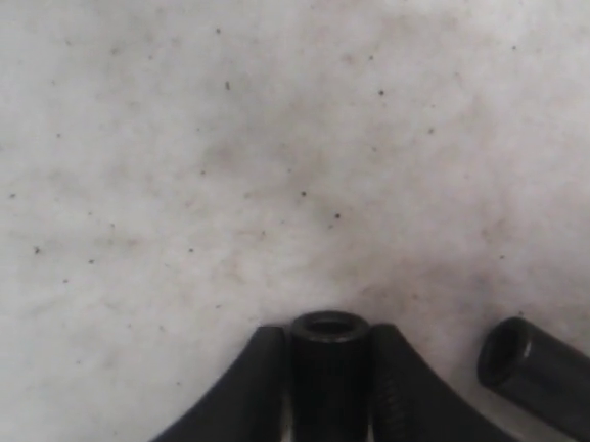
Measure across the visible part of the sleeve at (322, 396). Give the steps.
Actual size ≈ 1.8 cm
Edges: (290, 398), (370, 395)
Size in pixels = √((370 - 290)² + (398 - 395)²) = 80 px
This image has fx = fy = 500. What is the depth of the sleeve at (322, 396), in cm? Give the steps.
Distance = focal length × actual size / size in pixels = 500 × 1.8 / 80 = 11.2 cm
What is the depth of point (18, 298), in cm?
11.9
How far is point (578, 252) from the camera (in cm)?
11.6
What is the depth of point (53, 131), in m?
0.11
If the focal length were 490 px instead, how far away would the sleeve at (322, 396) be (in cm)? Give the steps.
Distance = focal length × actual size / size in pixels = 490 × 1.8 / 80 = 11.0 cm
